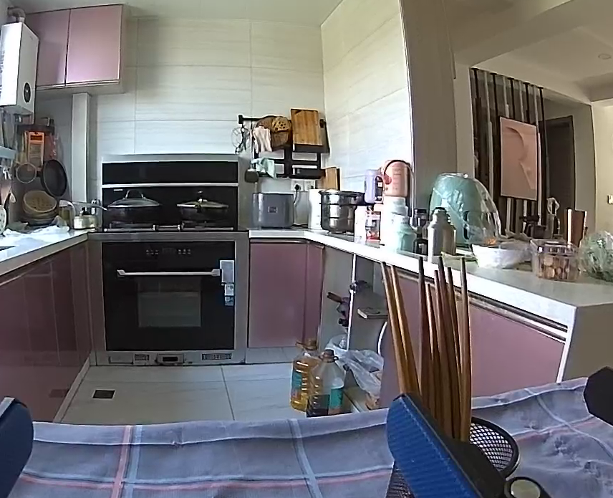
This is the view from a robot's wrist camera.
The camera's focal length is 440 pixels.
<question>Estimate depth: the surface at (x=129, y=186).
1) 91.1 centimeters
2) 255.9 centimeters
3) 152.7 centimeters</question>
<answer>2)</answer>
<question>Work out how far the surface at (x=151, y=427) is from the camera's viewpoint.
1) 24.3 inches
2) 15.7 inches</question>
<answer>2)</answer>
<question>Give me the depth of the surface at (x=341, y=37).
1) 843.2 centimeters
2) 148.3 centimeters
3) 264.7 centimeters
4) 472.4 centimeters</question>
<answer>3)</answer>
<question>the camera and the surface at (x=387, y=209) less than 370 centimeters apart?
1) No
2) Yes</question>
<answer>2)</answer>
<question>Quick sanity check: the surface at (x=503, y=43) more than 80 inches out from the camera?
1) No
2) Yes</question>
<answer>2)</answer>
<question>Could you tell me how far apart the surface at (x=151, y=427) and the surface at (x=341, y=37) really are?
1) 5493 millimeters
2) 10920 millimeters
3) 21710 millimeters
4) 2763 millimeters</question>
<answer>4)</answer>
